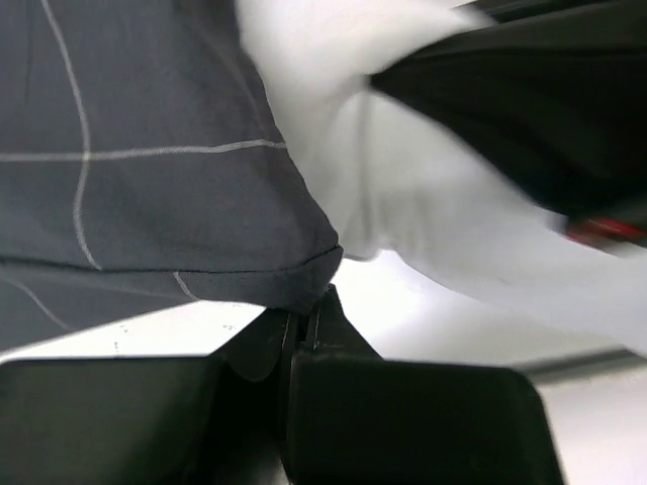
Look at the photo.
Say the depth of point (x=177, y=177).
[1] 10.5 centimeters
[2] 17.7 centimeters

[2]

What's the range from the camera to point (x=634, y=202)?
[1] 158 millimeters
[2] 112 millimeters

[2]

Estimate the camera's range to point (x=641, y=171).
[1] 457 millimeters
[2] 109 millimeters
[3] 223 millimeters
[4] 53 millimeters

[2]

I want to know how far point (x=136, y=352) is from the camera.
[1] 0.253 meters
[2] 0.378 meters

[2]

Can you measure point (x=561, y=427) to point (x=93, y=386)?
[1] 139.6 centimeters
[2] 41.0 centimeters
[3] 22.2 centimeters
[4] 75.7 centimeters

[2]

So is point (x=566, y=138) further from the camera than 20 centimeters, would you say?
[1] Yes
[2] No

[2]

